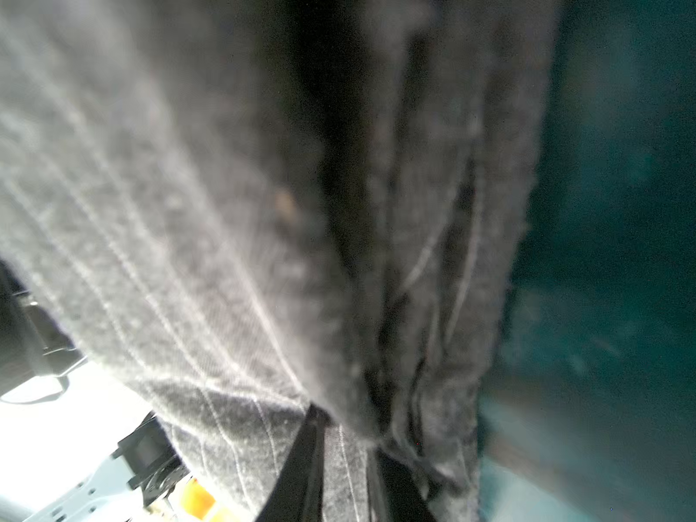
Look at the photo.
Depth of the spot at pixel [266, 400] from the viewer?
3.8 inches

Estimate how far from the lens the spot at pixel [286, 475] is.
2.6 inches

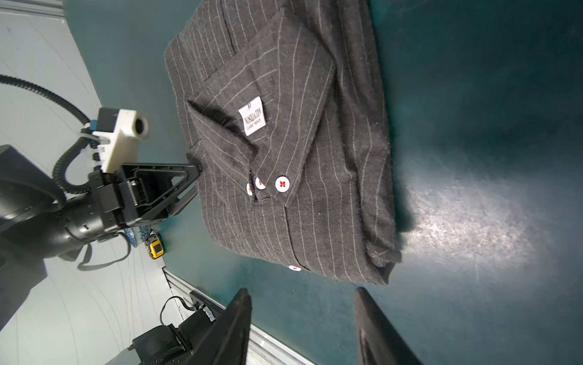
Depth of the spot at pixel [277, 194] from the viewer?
7.0 inches

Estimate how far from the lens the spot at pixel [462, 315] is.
5.9 inches

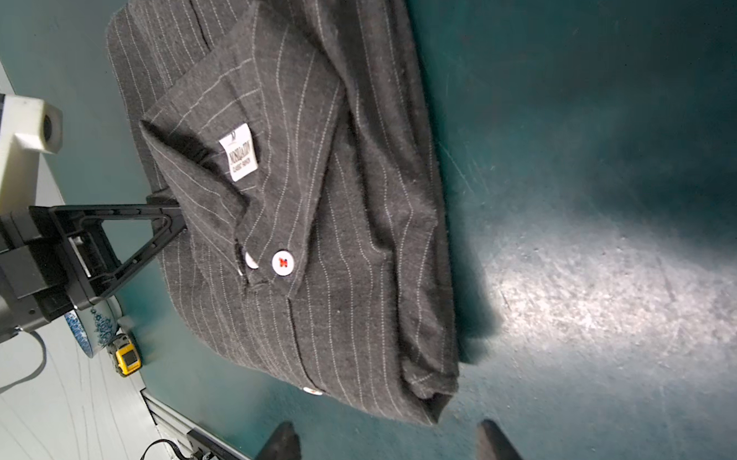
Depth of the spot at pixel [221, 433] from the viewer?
19.2 inches

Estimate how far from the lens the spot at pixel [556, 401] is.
6.2 inches

